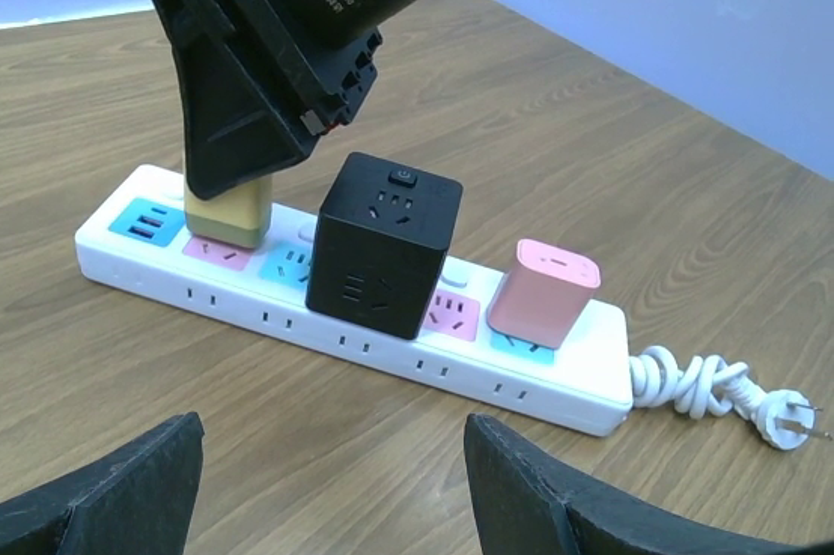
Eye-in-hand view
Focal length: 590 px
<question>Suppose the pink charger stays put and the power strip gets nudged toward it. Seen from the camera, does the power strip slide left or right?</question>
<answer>Right.</answer>
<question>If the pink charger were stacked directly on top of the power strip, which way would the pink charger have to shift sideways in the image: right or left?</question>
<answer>Left.</answer>
